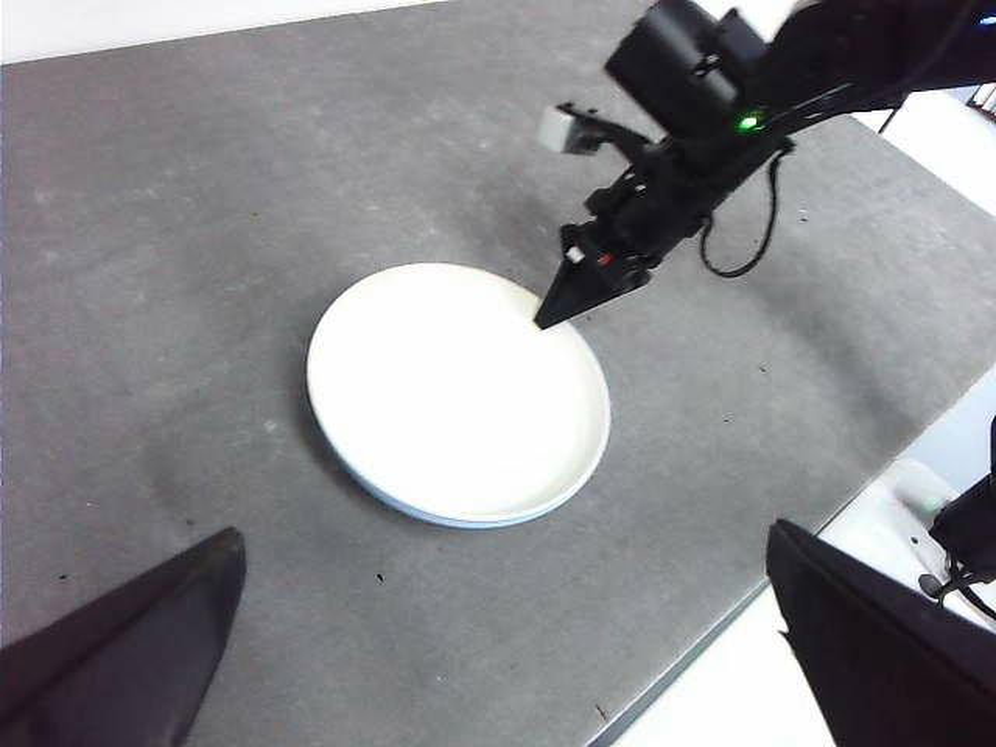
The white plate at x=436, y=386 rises 4.7cm from the work surface.
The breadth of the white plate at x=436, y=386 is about 21.9cm.
